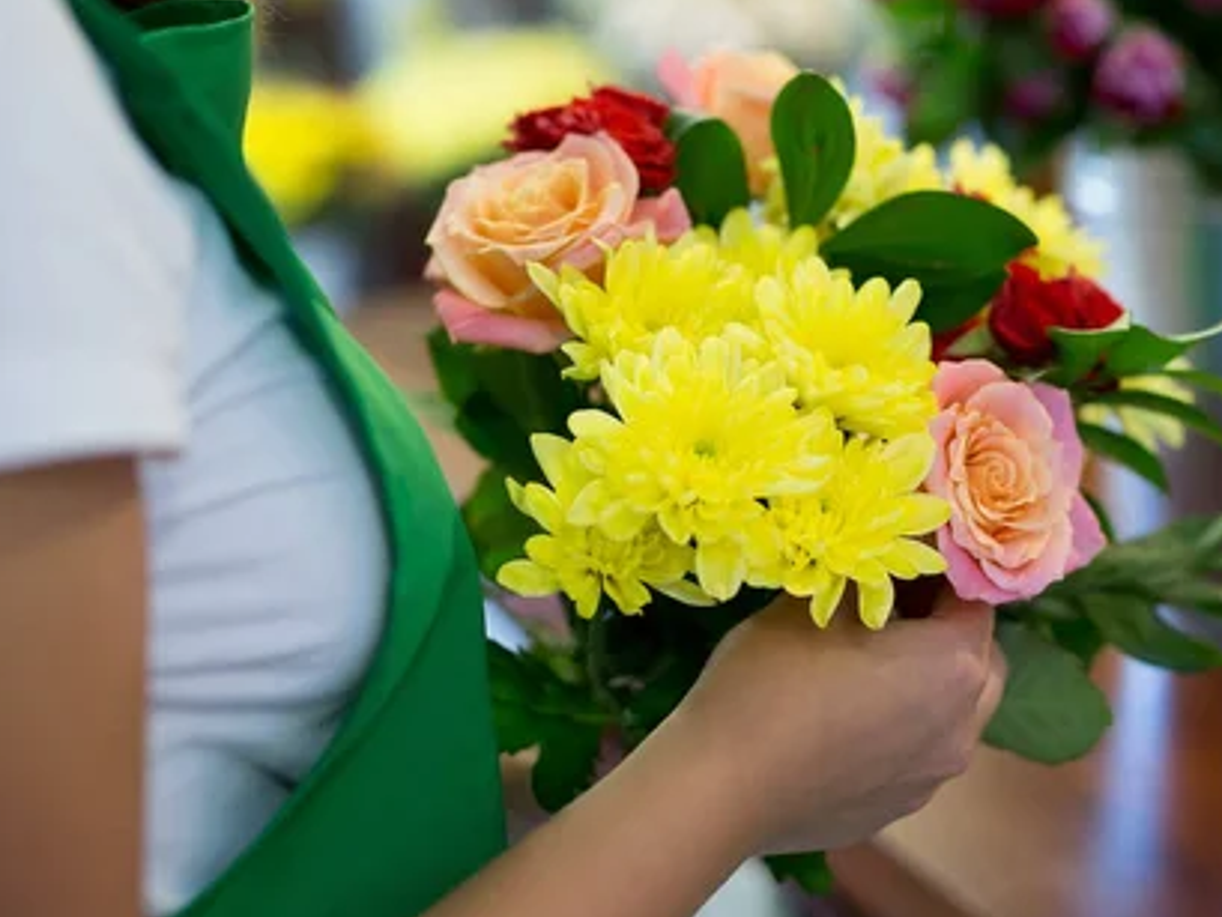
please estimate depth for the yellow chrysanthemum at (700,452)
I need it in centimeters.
I'd say 90 centimeters.
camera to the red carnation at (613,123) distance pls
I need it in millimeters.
Estimated at 1008 millimeters.
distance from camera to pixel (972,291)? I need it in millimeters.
Around 1000 millimeters.
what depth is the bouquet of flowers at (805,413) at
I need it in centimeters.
That's 91 centimeters.
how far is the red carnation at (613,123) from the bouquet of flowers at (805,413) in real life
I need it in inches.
Close to 6 inches.
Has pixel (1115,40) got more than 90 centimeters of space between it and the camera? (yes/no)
Yes
